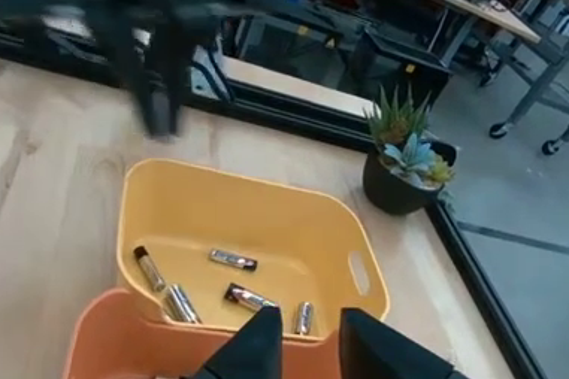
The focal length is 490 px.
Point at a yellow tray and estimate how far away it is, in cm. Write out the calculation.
Position in the image: (197, 208)
Edges: (119, 234), (378, 269)
Apparent span = sqrt((378 - 119)**2 + (269 - 234)**2) = 261 px
True span ~ 21.2 cm
Depth = focal length * true span / apparent span = 490 * 21.2 / 261 = 39.8 cm
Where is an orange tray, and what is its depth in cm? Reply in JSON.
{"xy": [129, 348], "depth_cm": 30.8}
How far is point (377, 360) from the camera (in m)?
0.079
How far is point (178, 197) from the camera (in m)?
0.405
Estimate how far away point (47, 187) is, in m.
0.422
